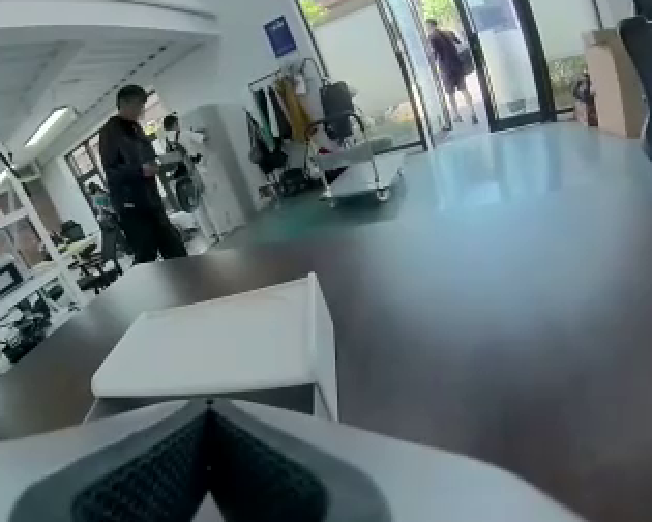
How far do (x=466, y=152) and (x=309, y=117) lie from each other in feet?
6.058

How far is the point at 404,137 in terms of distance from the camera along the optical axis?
4.101 m

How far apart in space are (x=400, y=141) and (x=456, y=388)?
14.049 ft

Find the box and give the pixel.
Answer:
(226, 342)

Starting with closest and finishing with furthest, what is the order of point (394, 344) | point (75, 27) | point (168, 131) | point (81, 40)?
point (394, 344)
point (75, 27)
point (81, 40)
point (168, 131)

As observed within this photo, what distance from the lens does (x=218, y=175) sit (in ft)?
12.822

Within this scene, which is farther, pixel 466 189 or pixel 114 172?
pixel 466 189

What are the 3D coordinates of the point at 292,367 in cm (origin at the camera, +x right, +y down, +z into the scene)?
(-2.2, 8.2, 23.6)

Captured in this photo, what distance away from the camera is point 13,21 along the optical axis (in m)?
0.968

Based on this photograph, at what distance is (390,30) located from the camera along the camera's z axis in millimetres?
3385

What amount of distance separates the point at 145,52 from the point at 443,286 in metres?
4.711

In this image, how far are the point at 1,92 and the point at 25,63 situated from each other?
1.722 ft

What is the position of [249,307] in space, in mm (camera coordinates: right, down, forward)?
(-78, 50, 319)

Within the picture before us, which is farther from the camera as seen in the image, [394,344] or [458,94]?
[458,94]

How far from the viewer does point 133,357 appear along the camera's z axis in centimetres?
28.0

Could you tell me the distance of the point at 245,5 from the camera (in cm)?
313.3

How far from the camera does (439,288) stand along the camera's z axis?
42.0 cm

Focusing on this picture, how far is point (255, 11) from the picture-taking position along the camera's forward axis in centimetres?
317.2
